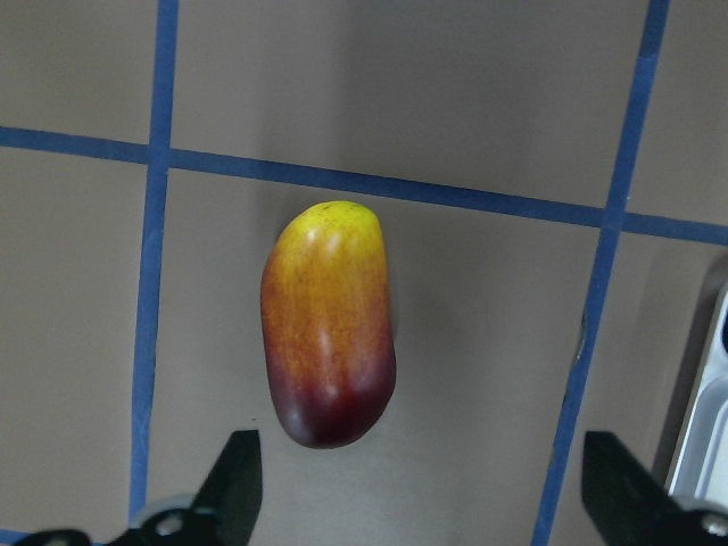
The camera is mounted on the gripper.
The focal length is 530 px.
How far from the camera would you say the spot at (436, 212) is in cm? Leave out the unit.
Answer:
28.3
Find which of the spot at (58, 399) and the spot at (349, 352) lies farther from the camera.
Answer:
spot at (58, 399)
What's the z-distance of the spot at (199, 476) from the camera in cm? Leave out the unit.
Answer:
31.8
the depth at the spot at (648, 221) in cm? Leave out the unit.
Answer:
28.3
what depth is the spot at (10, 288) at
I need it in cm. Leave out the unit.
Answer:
29.4
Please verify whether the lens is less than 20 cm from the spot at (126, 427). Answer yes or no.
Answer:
No
